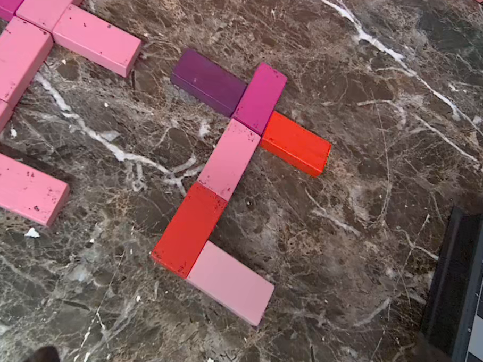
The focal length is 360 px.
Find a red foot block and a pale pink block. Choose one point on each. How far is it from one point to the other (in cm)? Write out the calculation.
Red foot block: pixel (180, 246), depth ≈ 25.7 cm
Pale pink block: pixel (218, 275), depth ≈ 25.9 cm
Difference across the image ≈ 3.4 cm
Depth difference = 25.9 - 25.7 = 0.2 cm
Straight-line distance = sqrt(difference across the image^2 + depth difference^2) = sqrt(3.4^2 + 0.2^2) = 3.4 cm
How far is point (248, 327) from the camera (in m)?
0.27
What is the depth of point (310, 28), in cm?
37.1
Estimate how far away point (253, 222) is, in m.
0.29
